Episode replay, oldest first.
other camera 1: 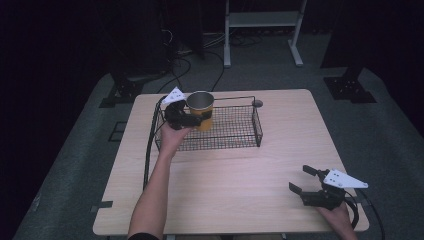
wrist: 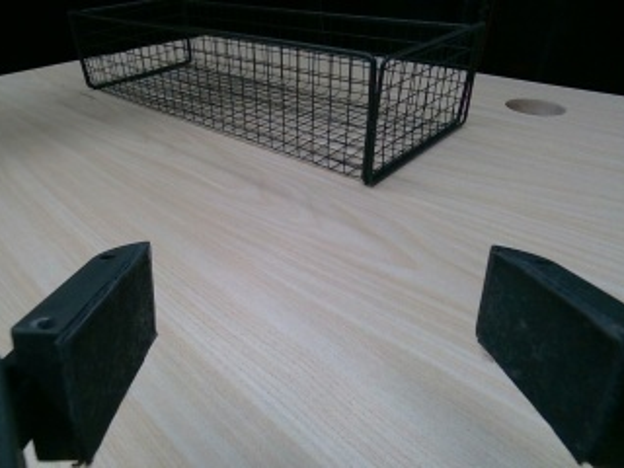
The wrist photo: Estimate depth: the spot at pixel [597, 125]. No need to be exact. 36 centimetres
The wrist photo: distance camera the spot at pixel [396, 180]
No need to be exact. 28 centimetres
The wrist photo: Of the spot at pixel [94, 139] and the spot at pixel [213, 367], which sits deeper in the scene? The spot at pixel [94, 139]
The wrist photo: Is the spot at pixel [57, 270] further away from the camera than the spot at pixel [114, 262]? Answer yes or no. Yes
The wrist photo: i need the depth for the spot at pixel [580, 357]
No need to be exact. 7 centimetres
